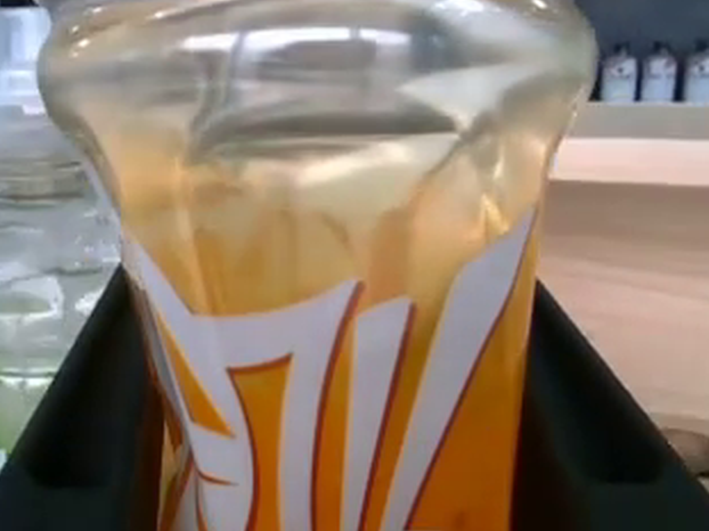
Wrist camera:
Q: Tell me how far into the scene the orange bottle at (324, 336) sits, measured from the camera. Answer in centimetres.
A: 8.0cm.
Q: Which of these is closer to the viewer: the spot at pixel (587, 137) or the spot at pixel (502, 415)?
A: The spot at pixel (502, 415) is closest.
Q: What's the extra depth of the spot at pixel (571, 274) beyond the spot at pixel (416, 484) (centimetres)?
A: Something like 37.8cm.
